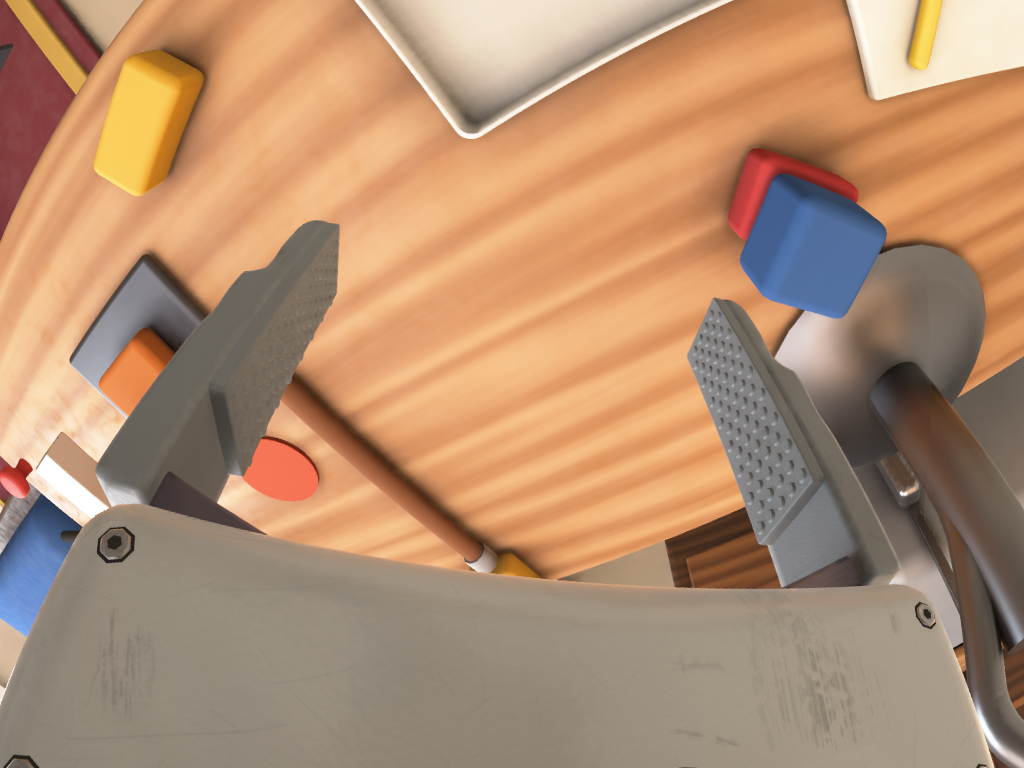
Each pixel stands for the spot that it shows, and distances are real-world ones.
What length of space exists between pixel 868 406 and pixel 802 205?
0.253 m

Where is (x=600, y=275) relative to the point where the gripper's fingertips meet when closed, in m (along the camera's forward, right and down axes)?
(0.220, 0.058, -0.051)

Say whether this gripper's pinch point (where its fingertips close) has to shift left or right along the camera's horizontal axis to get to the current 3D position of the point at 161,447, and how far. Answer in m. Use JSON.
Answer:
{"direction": "left", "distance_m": 0.053}

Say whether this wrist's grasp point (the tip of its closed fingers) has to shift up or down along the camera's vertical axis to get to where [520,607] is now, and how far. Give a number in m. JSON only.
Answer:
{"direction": "down", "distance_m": 0.046}

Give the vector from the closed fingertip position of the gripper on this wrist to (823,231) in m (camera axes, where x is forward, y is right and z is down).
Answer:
(0.106, 0.167, -0.058)

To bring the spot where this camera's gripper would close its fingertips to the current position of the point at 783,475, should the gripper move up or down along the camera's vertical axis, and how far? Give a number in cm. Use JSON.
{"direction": "down", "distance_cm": 4.4}

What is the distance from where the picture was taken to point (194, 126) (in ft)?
0.941

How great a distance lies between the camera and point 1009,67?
0.222 m

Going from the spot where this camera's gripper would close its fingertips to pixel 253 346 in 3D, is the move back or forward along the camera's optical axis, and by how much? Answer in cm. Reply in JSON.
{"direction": "back", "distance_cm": 5.8}

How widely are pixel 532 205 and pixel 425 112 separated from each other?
92 mm

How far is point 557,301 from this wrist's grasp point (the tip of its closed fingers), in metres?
0.238

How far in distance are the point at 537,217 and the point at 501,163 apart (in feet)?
0.144

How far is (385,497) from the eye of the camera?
1.684 feet

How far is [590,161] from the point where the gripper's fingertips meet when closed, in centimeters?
21.0

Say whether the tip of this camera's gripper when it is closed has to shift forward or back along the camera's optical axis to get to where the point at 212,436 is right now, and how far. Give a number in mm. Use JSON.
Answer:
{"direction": "back", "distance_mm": 64}

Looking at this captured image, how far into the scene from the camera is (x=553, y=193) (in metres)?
0.328

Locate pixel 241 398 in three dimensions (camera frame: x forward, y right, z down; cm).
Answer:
(8.4, -4.7, 0.2)

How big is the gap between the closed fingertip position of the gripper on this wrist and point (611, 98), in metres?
0.214

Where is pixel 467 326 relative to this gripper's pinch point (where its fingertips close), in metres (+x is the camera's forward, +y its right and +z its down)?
(0.247, -0.037, -0.017)

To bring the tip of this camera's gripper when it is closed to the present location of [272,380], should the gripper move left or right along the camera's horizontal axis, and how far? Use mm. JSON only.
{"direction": "left", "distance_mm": 52}
